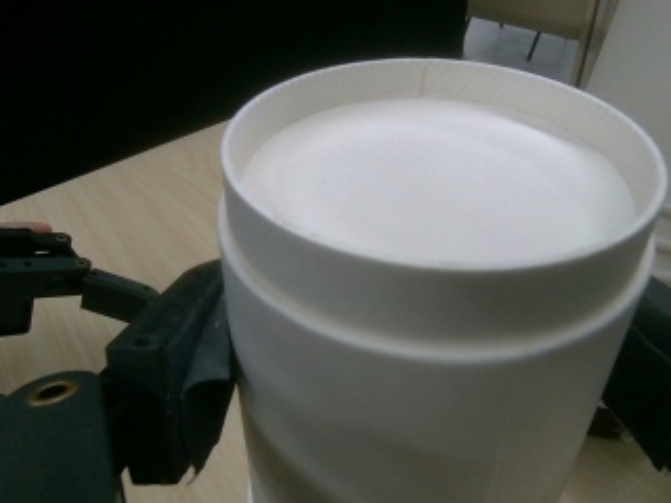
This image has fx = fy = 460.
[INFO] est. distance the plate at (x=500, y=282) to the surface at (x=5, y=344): plate not visible
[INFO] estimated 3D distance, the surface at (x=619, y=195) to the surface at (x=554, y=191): 1.0 cm
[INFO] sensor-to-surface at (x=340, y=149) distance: 8.0 cm
